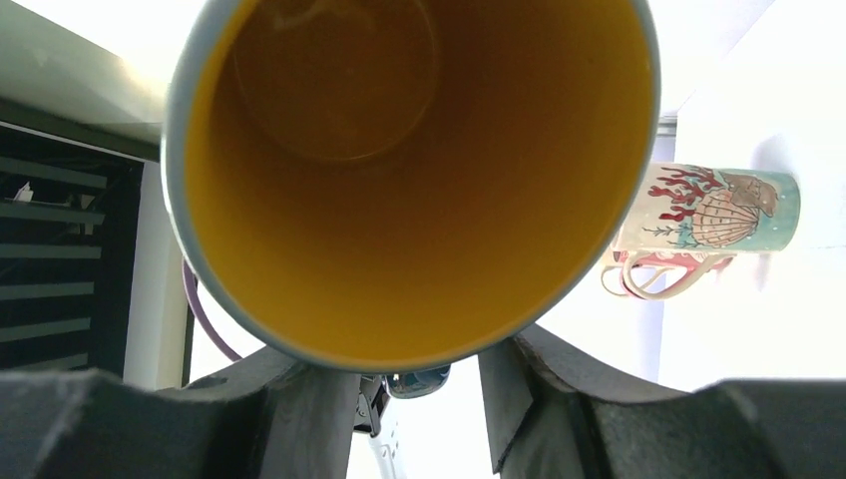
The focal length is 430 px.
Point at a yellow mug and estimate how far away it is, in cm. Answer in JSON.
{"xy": [406, 144], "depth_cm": 15.6}
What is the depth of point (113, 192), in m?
1.795
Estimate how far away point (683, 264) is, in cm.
50.2
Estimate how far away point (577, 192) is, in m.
0.098
